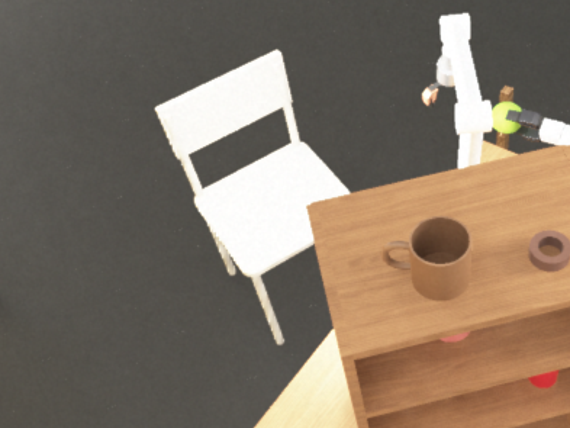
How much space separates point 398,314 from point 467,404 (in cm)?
36.8

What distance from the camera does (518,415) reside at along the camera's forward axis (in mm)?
1119

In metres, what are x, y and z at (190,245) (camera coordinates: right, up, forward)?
(-0.375, -0.130, 2.934)

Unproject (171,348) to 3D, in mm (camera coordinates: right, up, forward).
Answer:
(-407, -490, 2639)

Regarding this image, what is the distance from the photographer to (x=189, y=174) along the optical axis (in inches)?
93.33

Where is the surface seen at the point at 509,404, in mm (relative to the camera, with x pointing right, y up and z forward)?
(370, -314, 1135)

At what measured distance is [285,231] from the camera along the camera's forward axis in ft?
7.534

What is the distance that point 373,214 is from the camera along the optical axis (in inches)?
38.94

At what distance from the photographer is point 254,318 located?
2656 millimetres

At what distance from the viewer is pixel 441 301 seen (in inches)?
34.62

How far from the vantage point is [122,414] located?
2508 millimetres

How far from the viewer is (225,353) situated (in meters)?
2.585

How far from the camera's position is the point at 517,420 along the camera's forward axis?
111.5 centimetres
